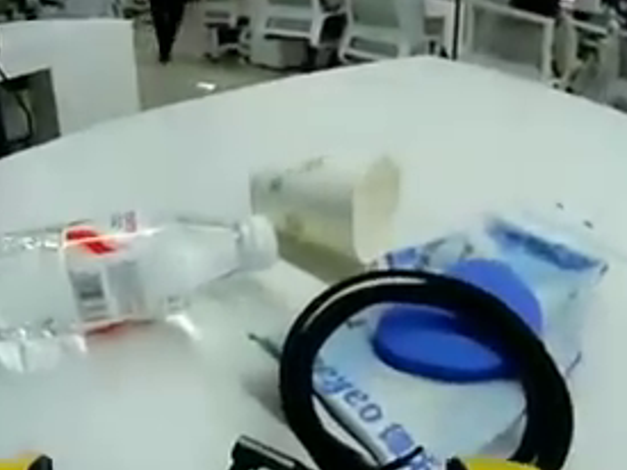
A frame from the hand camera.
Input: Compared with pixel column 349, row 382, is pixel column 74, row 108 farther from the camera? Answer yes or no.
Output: Yes
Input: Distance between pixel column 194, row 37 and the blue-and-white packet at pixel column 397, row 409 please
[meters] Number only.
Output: 5.048
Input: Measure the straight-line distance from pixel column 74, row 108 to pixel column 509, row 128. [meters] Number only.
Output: 1.775
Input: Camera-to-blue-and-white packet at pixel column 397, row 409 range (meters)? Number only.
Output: 0.200
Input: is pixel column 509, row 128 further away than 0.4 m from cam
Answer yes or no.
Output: Yes
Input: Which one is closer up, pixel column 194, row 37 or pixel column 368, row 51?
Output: pixel column 368, row 51
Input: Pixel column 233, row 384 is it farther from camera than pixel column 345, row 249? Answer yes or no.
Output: No
